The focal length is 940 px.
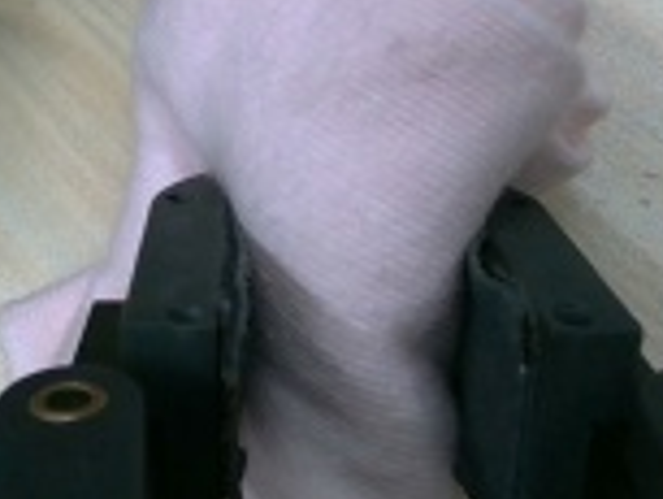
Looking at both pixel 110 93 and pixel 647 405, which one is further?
pixel 110 93

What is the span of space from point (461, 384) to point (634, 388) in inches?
0.74

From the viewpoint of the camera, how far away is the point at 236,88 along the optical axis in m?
0.089

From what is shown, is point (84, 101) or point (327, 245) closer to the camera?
point (327, 245)

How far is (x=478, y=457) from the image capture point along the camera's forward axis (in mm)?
83

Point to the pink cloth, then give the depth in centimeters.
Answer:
(361, 49), 8.2 centimeters

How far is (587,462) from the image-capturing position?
7.5 centimetres

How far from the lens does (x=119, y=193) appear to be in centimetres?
13.8

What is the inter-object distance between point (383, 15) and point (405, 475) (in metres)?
0.042

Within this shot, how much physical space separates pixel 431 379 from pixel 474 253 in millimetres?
12

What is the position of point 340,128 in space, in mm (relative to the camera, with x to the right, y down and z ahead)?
(1, -11, 84)

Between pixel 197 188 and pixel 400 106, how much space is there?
2.5 centimetres

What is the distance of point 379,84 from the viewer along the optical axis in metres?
0.082

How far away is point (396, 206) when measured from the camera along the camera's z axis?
8.4 cm

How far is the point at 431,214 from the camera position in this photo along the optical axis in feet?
0.276

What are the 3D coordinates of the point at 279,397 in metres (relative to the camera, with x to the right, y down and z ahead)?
(-0.005, 0.014, 0.090)

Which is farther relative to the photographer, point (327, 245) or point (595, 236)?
point (595, 236)

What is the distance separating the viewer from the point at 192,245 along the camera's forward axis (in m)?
0.084
